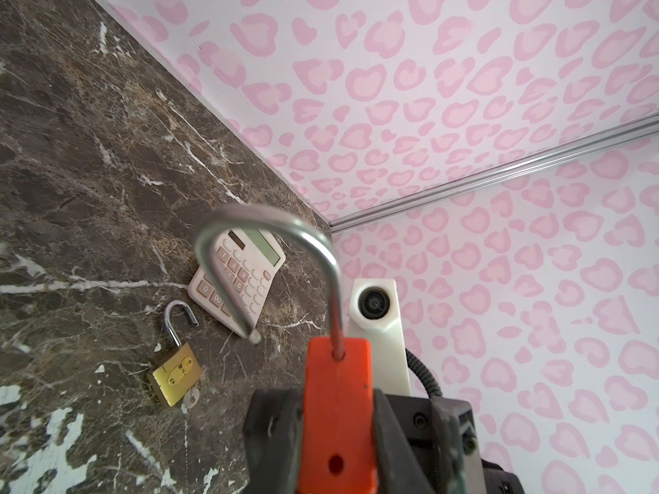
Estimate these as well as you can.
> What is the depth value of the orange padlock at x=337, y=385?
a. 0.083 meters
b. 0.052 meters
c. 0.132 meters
a. 0.083 meters
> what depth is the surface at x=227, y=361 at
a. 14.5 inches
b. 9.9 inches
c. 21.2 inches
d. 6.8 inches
a. 14.5 inches
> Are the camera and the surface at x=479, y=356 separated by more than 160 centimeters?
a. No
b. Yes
a. No
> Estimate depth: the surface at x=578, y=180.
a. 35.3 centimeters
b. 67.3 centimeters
b. 67.3 centimeters
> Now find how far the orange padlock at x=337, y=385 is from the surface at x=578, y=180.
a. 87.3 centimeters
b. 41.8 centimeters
a. 87.3 centimeters
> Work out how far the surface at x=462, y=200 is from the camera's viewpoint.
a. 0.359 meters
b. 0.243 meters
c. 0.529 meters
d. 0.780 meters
d. 0.780 meters
